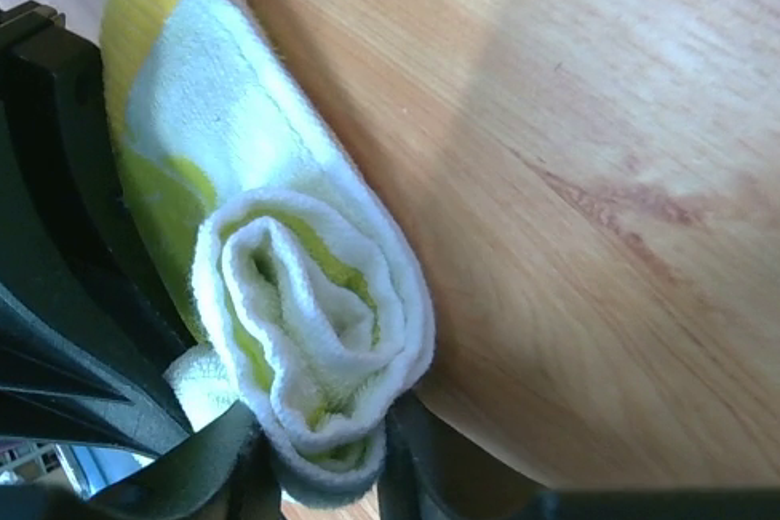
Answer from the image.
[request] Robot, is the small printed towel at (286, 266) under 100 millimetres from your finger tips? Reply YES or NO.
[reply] YES
